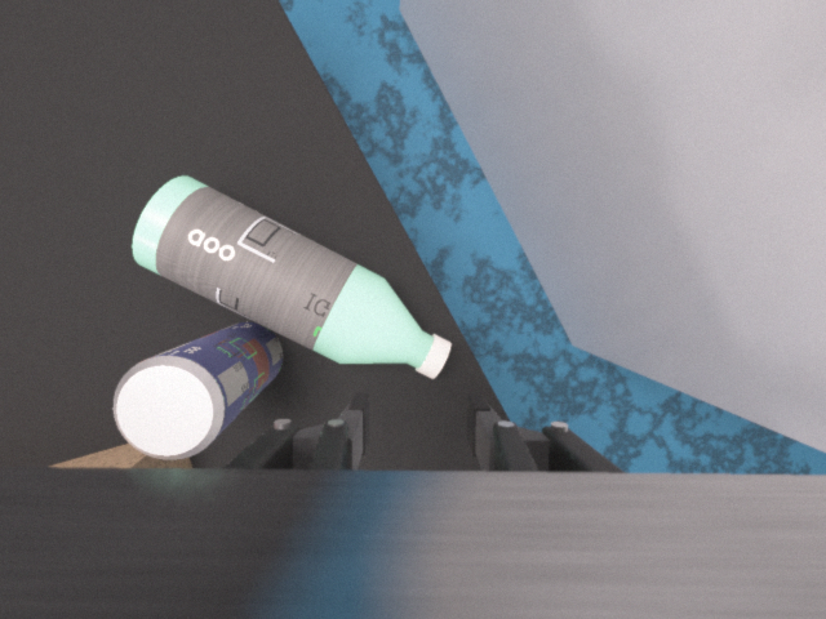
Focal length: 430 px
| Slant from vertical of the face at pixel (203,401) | 89 deg |
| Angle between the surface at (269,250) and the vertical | 60 deg |
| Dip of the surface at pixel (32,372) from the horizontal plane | 0 deg |
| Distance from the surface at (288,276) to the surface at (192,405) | 10 cm |
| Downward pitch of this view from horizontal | 83 deg |
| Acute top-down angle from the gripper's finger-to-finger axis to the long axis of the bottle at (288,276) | 27 deg |
